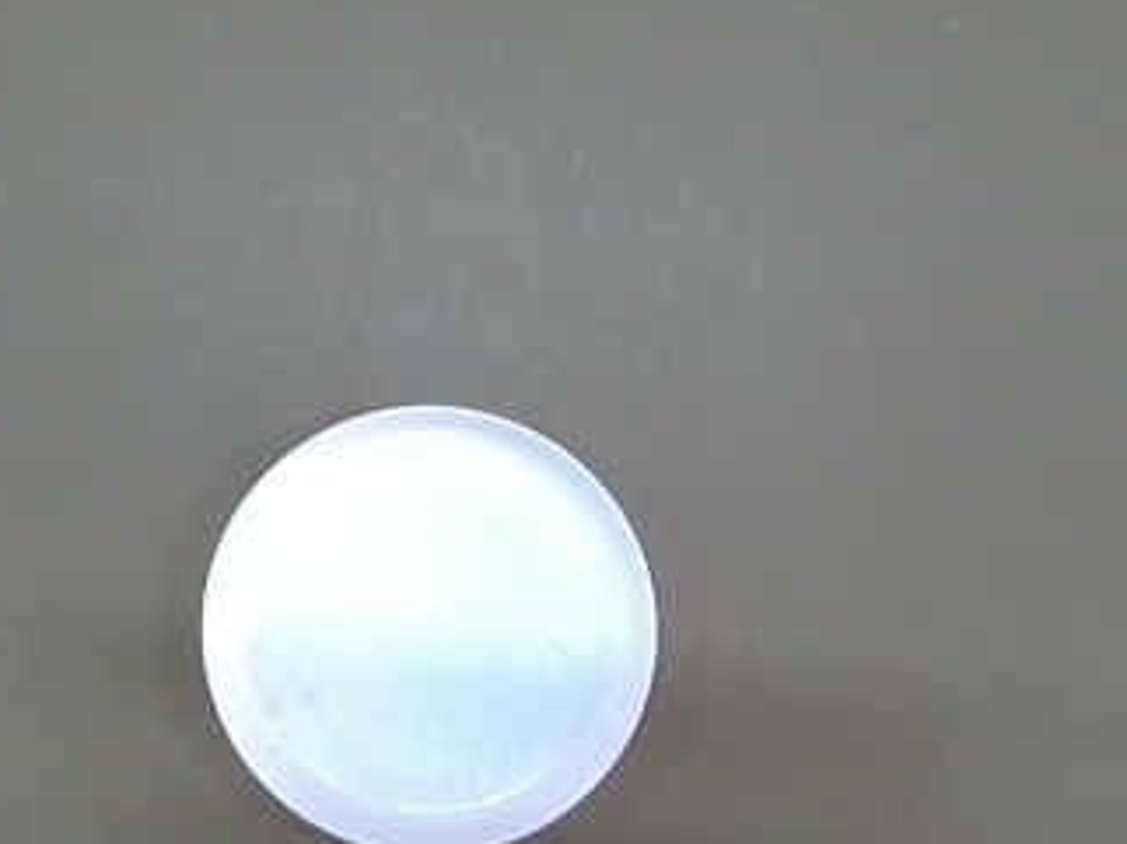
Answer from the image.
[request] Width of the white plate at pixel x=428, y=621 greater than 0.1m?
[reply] yes
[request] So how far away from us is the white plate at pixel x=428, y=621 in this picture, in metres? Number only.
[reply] 0.568
